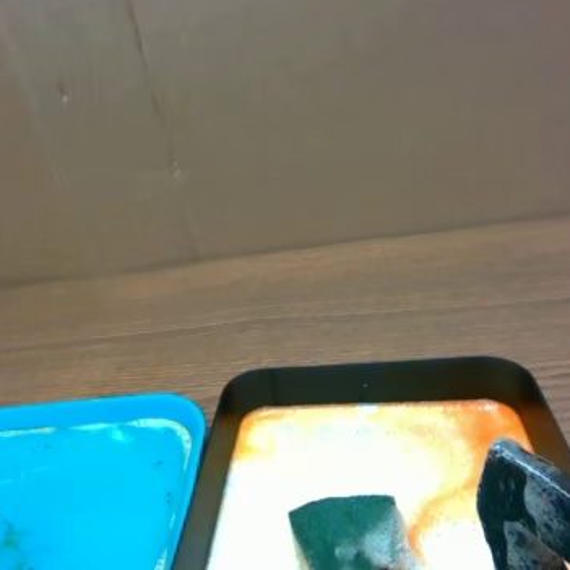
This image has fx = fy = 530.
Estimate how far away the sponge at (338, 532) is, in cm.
24.6
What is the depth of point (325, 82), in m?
0.540
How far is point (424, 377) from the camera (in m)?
0.340
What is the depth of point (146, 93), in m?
0.572
